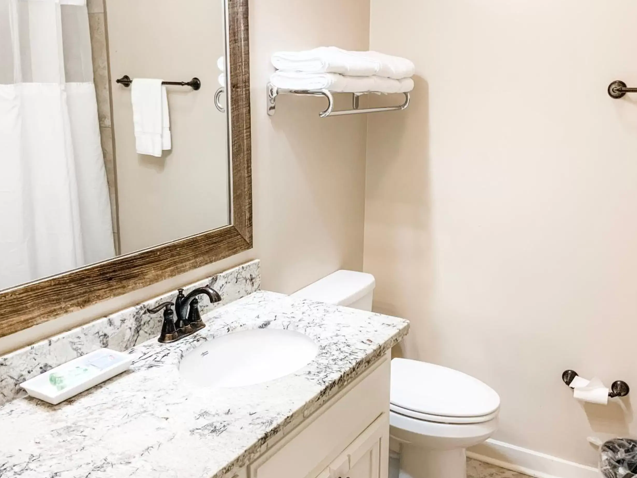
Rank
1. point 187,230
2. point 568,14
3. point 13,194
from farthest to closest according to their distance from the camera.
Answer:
point 568,14, point 187,230, point 13,194

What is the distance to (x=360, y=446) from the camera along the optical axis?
5.05 feet

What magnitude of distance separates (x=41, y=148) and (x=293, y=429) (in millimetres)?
755

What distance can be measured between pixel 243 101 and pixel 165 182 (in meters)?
0.35

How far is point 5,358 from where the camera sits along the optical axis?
3.96 feet

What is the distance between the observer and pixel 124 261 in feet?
4.78

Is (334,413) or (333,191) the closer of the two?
(334,413)

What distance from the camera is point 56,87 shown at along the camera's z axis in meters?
1.27

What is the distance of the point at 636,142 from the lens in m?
2.00

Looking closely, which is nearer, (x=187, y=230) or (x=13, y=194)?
(x=13, y=194)

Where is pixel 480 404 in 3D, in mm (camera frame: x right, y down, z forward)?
(506, 517, 1974)

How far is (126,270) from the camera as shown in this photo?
146 centimetres

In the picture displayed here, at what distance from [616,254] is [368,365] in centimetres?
112

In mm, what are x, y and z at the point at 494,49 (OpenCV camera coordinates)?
(614, -662, 2177)

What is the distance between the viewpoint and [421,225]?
8.06ft

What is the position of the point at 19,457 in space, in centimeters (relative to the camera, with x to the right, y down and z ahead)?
(-49, 36, 103)

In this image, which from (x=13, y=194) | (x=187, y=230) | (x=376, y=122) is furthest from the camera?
(x=376, y=122)

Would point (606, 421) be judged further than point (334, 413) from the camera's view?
Yes

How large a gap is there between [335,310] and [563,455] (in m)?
1.23

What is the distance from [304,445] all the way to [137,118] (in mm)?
828

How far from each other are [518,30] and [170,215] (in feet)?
4.44

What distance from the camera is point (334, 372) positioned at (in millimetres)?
1323

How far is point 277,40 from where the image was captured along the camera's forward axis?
188cm
